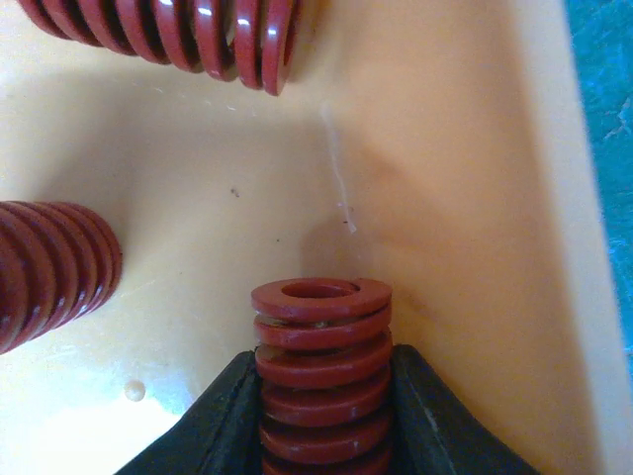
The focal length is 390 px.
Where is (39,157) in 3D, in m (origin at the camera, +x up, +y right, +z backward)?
(0.019, -0.068, -0.094)

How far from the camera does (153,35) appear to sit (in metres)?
0.076

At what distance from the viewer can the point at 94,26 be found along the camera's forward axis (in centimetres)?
7.3

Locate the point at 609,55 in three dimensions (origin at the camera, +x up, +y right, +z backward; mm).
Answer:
(49, 81, -104)

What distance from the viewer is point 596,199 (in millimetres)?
107

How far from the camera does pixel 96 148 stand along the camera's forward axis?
0.313 feet

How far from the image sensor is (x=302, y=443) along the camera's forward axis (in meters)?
0.072

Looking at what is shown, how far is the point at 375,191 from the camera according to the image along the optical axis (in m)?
0.101

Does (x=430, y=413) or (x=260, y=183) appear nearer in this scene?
(x=430, y=413)

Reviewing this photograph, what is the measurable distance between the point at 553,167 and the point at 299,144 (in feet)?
0.230

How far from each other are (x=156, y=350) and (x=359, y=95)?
85 millimetres

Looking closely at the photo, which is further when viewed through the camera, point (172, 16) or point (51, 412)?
point (51, 412)

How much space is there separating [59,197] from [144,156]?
24mm

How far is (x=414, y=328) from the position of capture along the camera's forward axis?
105mm

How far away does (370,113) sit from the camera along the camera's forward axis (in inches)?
3.90

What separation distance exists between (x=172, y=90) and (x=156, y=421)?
87 millimetres
